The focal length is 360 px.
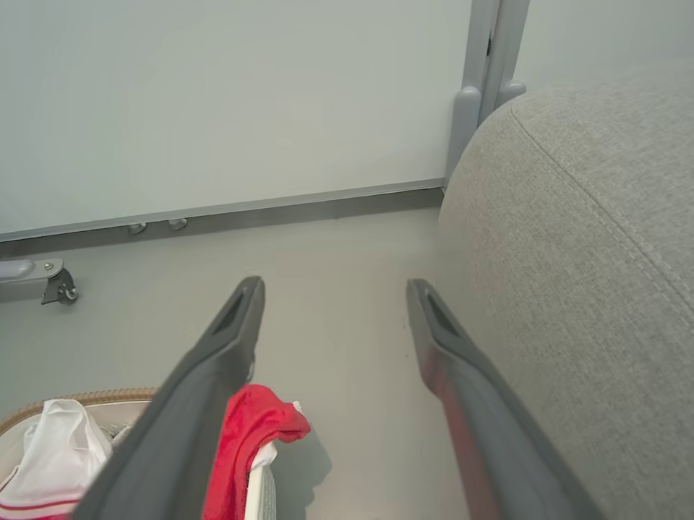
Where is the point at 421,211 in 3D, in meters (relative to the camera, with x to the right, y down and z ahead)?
(0.155, -0.100, 0.750)

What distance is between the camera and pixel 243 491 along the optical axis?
25.9 cm

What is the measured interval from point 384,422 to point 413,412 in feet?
0.14

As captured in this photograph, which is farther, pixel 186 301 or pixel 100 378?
pixel 186 301

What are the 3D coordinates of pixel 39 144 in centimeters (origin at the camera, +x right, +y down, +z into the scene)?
(-53.1, -20.3, 56.8)

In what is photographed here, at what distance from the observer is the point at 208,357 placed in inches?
3.00

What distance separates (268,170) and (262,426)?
0.47 metres

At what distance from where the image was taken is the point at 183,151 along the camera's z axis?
60.3 centimetres

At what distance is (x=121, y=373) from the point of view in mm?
518

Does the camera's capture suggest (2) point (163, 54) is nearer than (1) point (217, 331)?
No

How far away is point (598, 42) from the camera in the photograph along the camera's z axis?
1.797 feet

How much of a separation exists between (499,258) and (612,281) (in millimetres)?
86

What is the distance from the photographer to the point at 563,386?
19.3 cm

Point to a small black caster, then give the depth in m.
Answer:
[58,288], 0.607 m

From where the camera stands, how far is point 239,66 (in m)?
0.53

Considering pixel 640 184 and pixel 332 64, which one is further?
pixel 332 64

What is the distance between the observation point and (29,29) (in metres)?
0.46

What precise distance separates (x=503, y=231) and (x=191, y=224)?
0.70 m
